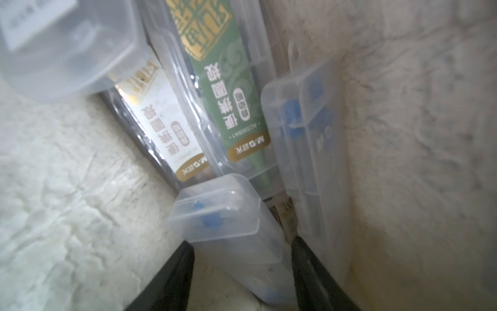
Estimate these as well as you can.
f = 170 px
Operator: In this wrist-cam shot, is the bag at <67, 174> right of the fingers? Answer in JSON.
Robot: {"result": false}
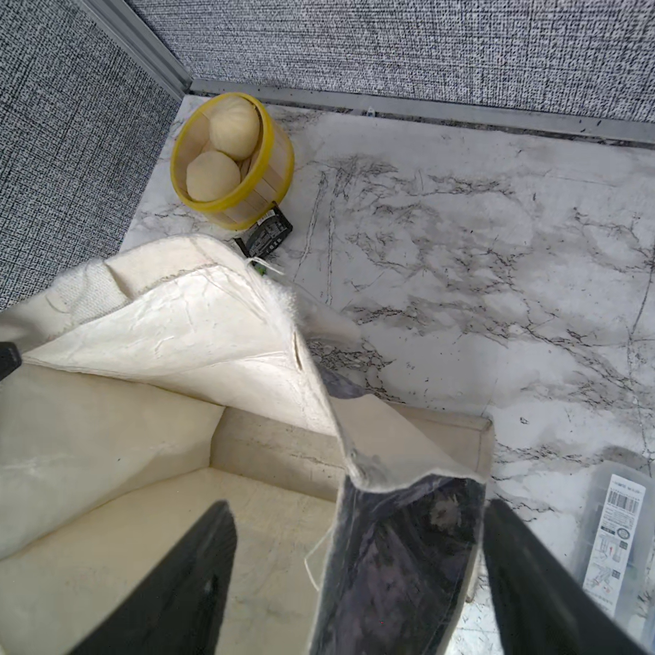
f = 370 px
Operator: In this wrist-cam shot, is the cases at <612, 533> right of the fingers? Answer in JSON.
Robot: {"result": true}
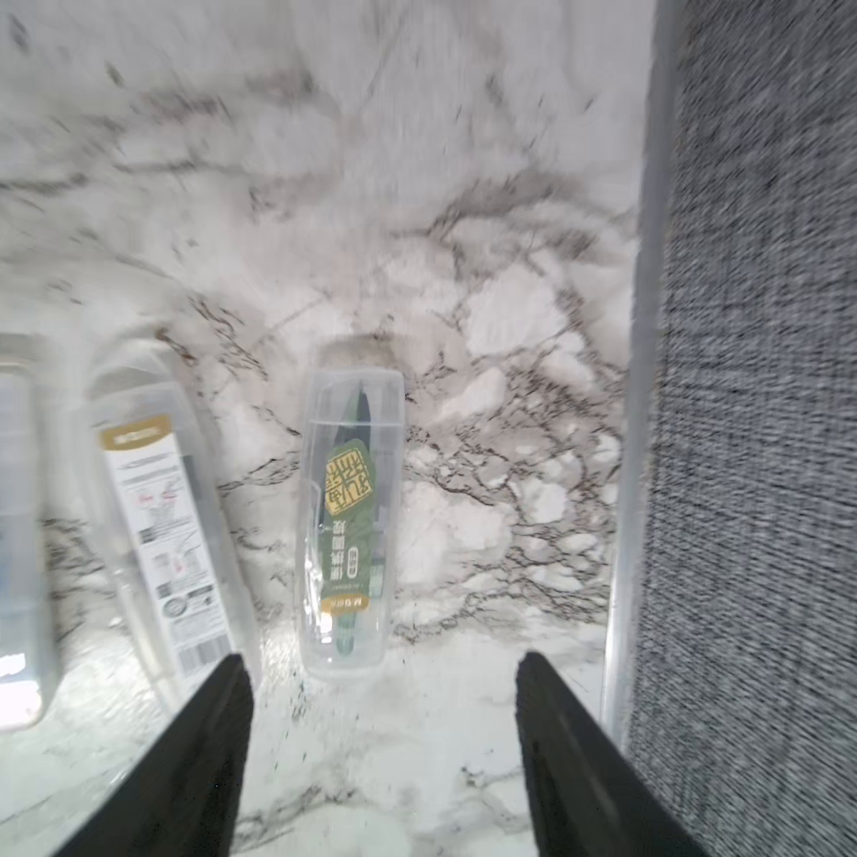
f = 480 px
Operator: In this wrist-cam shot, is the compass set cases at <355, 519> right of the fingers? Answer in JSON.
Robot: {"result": false}
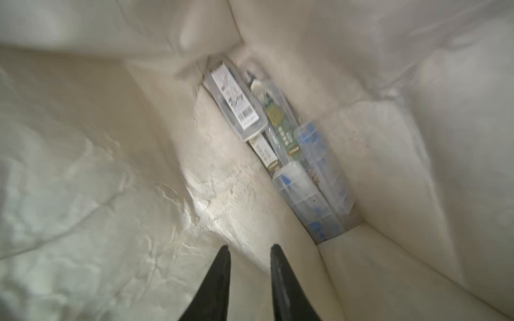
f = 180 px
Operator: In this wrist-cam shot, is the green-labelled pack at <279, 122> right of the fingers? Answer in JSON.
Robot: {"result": true}
